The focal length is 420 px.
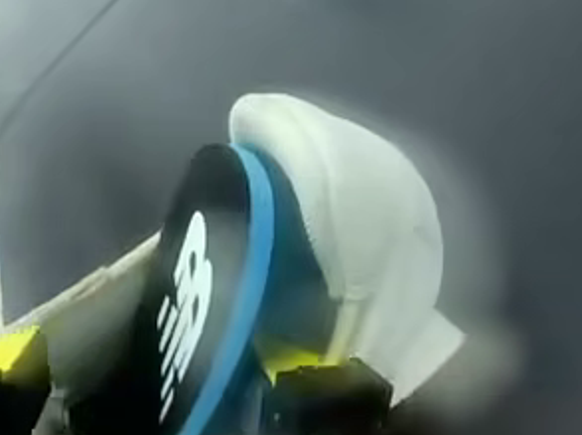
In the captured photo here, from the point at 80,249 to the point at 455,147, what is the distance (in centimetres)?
25.3

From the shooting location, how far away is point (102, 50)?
396 millimetres

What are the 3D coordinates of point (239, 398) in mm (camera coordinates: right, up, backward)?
(-10, -43, -95)

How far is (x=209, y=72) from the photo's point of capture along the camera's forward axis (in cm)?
29.1

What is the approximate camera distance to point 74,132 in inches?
13.74

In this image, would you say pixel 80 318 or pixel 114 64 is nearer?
pixel 80 318

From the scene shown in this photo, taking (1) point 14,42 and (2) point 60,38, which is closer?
(2) point 60,38

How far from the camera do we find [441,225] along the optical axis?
180mm

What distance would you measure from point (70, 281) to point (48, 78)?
1.046 ft

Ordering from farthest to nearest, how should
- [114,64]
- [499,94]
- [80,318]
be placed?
[114,64]
[499,94]
[80,318]

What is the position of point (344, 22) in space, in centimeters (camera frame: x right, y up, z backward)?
(4.2, 12.1, -25.0)

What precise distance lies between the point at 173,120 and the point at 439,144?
0.613ft

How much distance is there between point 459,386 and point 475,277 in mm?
44

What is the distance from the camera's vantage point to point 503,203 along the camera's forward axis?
17.0cm

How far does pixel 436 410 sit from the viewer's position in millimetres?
149

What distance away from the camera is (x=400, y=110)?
210mm

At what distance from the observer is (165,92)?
306 mm

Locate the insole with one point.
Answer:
(199, 283)
